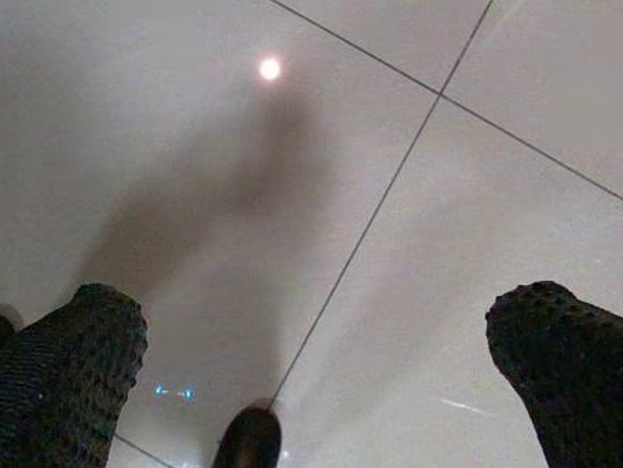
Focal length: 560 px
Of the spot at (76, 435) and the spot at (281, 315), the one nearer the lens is the spot at (76, 435).
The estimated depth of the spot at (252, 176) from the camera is 647 millimetres.
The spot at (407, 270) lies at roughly 646 millimetres from the camera.
